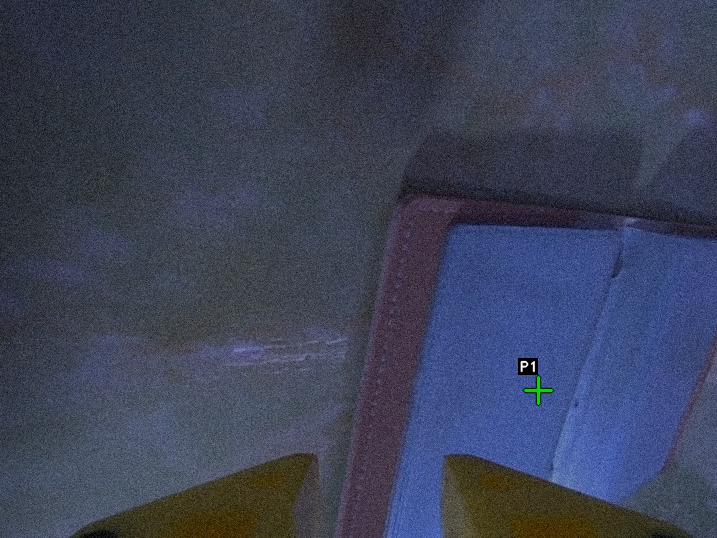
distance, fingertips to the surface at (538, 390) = 6.9 centimetres
